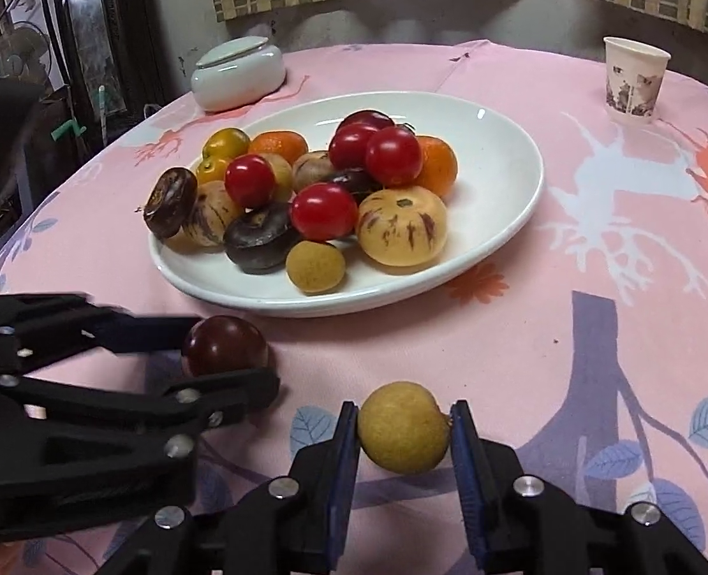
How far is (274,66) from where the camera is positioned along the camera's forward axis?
47.6cm

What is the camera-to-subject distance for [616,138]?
0.27m

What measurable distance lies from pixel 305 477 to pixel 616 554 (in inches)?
2.81

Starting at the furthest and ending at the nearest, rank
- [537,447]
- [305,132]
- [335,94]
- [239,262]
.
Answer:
[335,94] > [305,132] > [239,262] > [537,447]

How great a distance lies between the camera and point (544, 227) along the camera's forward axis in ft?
0.69

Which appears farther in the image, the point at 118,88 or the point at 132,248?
the point at 118,88

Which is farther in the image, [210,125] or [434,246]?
[210,125]

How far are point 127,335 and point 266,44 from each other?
19.18 inches

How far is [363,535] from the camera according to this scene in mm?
119

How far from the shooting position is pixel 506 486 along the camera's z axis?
0.07m

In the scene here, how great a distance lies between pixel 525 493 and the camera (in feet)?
0.22

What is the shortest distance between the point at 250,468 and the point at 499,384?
110mm

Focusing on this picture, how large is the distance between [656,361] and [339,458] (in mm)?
147

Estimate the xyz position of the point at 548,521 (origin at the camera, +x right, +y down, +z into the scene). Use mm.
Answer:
(36, 44, 57)

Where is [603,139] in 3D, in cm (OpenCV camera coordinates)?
(21.0, -13.4, 27.3)

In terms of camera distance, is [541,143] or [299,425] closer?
[299,425]

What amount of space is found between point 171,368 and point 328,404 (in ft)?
0.30

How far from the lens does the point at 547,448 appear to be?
12.6 cm

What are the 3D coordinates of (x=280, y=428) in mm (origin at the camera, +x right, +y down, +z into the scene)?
(-32, 59, 157)

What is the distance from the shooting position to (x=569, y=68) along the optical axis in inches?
16.18

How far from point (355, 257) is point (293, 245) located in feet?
0.11

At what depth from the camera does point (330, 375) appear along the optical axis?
0.557ft

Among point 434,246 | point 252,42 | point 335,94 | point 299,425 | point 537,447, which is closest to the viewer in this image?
point 537,447
